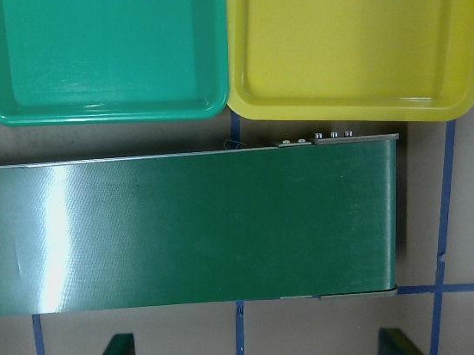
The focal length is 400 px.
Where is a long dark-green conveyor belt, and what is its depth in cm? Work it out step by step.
Position in the image: (271, 222)
Edge pixels: (167, 155), (176, 302)
Span in the image = sqrt((176 - 167)^2 + (302 - 155)^2) = 147 px
True span ≈ 15.0 cm
Distance from the camera = focal length * true span / span in the image = 400 * 15.0 / 147 = 40.8 cm
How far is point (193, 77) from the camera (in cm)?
42.0
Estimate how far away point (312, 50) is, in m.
0.420
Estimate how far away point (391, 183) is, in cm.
38.3
